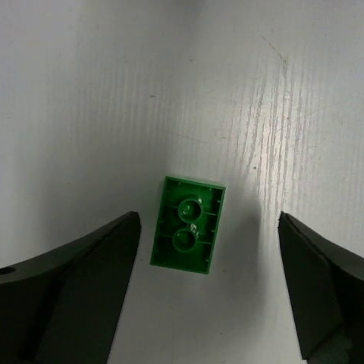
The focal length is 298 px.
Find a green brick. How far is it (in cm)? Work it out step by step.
Position in the image: (188, 224)
Opposite edges: (180, 269), (195, 181)
Size in the image = √((195 - 180)² + (269 - 181)²) = 89 px
Real size ≈ 4.7 cm
Distance = focal length · real size / size in the image = 298 · 4.7 / 89 = 15.7 cm
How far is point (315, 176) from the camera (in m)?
0.178
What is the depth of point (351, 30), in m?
0.171
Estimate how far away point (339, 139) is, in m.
0.177
